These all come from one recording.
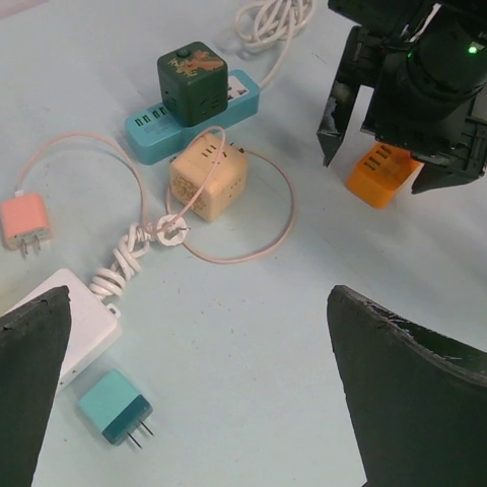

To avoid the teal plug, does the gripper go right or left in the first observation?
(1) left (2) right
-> 2
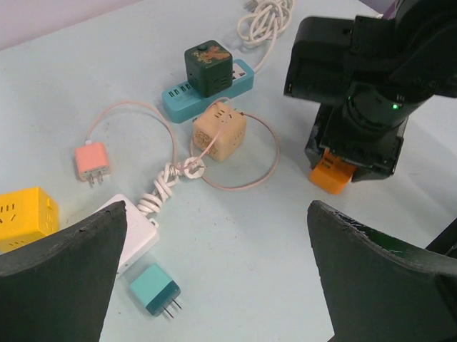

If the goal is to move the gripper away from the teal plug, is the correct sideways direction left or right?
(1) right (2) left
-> 1
